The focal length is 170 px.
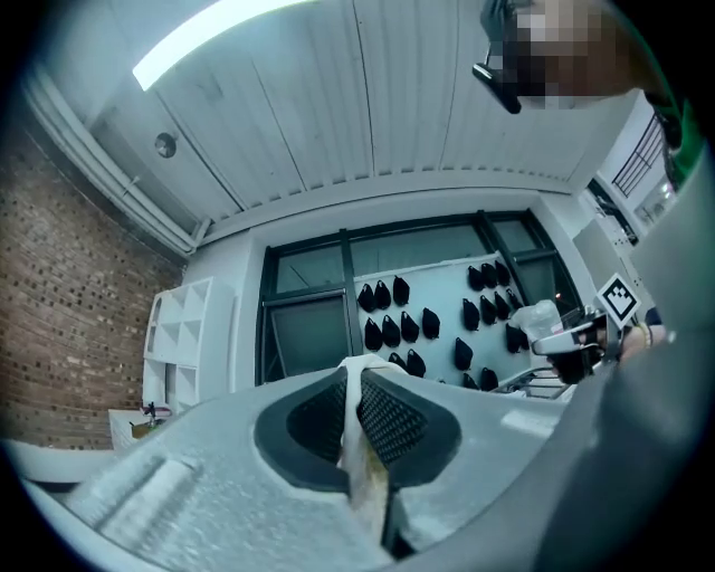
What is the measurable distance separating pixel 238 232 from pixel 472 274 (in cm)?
259.2

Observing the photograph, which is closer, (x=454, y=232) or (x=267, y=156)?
(x=267, y=156)

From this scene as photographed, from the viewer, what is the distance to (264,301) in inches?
62.29

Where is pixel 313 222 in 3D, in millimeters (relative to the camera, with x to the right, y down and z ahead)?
(-414, -619, 1687)

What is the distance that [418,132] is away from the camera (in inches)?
46.31

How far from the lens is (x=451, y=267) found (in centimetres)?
154.9

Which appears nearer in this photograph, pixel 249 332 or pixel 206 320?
pixel 206 320

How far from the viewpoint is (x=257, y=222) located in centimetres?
165.0

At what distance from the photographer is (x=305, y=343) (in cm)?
157.8

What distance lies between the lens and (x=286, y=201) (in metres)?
1.65

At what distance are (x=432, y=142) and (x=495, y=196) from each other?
38.89 inches

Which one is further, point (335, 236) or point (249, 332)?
point (335, 236)

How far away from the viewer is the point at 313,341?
5.164 ft

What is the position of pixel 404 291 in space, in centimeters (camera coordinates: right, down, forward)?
(46.6, 8.2, 147.1)

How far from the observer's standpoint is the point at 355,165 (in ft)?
4.80

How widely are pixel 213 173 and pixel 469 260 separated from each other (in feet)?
8.97

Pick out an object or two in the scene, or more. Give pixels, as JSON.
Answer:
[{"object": "cloth", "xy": [362, 451]}]

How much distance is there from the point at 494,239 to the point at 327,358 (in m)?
2.18
